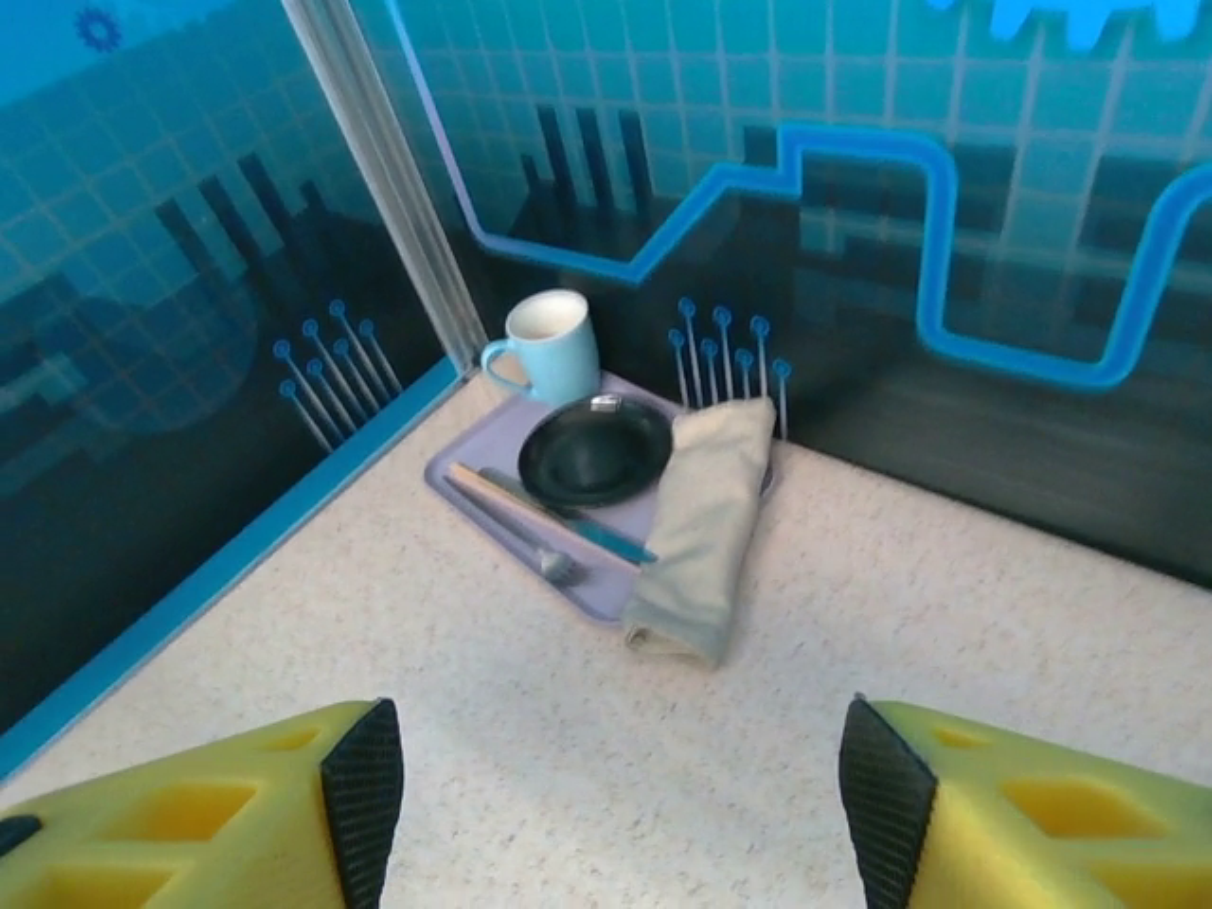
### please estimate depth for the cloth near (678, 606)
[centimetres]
55.9 centimetres or so.

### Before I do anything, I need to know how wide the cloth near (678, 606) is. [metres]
About 0.086 metres.

